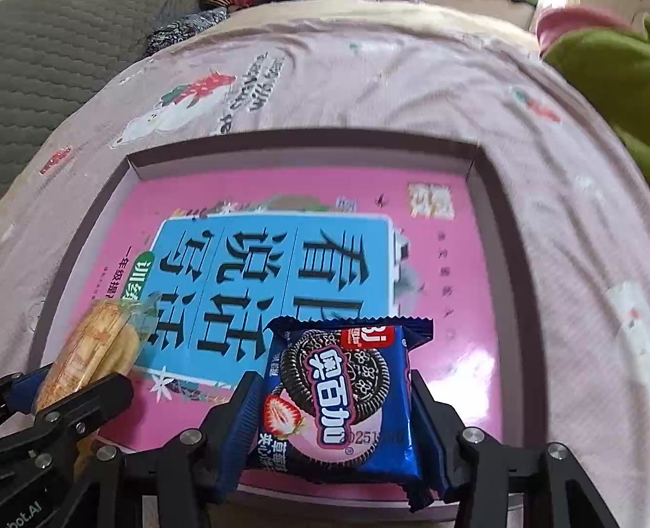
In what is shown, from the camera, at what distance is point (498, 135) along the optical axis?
241 mm

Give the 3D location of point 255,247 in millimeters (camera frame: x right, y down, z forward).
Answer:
(-43, -11, 183)

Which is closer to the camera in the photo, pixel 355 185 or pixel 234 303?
pixel 234 303

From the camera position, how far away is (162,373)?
143mm

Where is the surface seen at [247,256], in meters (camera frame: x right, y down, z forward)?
(-0.047, -0.005, 0.179)

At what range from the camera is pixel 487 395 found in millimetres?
123

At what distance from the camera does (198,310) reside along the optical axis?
162 millimetres

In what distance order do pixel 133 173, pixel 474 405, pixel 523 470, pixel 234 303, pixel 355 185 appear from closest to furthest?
pixel 523 470
pixel 474 405
pixel 234 303
pixel 355 185
pixel 133 173

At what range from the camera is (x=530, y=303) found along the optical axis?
123 millimetres

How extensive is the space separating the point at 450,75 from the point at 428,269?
1.005 ft

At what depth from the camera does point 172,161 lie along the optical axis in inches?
9.00

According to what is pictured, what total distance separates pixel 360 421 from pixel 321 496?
0.06m

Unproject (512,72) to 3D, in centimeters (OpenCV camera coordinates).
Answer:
(28.6, -31.2, 33.3)

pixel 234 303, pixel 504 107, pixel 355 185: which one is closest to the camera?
pixel 234 303

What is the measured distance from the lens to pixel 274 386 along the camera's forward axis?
0.314 feet

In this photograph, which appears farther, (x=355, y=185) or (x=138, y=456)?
(x=355, y=185)

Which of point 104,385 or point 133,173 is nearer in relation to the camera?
point 104,385

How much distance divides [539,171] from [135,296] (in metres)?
0.34

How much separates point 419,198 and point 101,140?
41.5 centimetres

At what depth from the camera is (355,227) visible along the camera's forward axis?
7.32 inches

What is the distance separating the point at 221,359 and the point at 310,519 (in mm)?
92

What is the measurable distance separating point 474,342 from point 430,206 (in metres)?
0.09

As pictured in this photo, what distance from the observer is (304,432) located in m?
0.08
